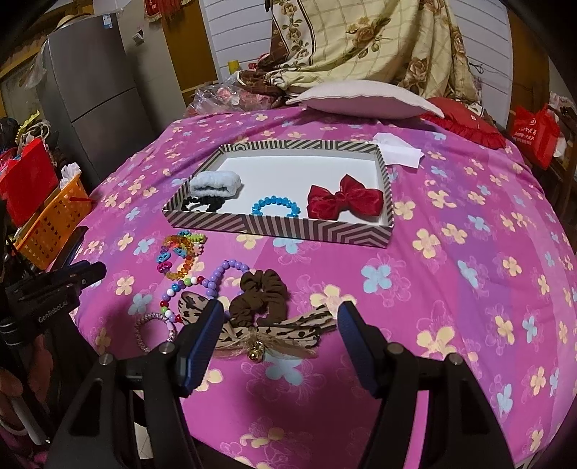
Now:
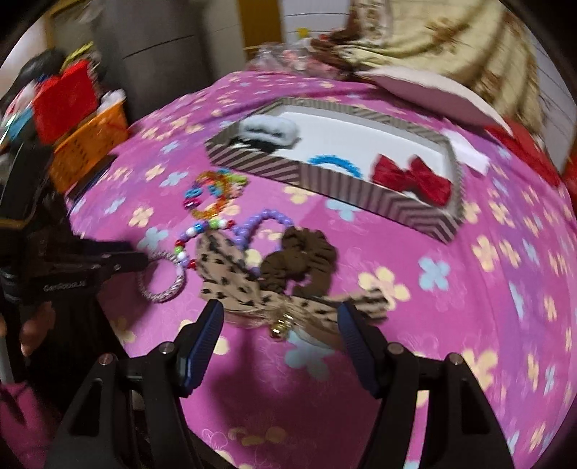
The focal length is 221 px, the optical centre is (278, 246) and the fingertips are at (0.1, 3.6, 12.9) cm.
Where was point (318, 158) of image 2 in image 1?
[260, 202]
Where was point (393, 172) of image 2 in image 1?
[326, 198]
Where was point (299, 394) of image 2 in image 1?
[284, 399]
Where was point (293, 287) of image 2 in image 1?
[257, 319]
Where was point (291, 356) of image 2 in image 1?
[270, 371]
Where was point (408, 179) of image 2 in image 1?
[340, 201]
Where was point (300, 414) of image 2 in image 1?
[290, 413]
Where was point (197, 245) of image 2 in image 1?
[178, 304]
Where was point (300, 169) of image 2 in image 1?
[245, 220]
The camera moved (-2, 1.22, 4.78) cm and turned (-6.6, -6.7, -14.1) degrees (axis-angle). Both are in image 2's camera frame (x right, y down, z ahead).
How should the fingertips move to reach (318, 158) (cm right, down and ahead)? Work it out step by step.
Same point in image 1: (260, 202)
Lens distortion: too large to triangulate
Depth by eye ≈ 26.7 cm
Right of the camera ≈ 5.1 cm
Down from the camera ≈ -11.5 cm
Offset = (right, down, depth) - fingertips = (5.1, -11.5, 26.7) - (0.1, 3.6, 12.9) = (5.0, -15.1, 13.8) cm
Is that point where the fingertips would close? no
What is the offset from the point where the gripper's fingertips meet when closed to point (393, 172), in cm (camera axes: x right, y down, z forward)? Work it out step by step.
Same point in image 1: (326, 198)
Lens distortion: too large to triangulate
Depth by eye ≈ 22.4 cm
Right of the camera ≈ 13.6 cm
Down from the camera ≈ -8.7 cm
Offset = (right, down, depth) - fingertips = (13.6, -8.7, 22.4) - (0.1, 3.6, 12.9) = (13.5, -12.3, 9.5) cm
Is that point where the fingertips would close? no
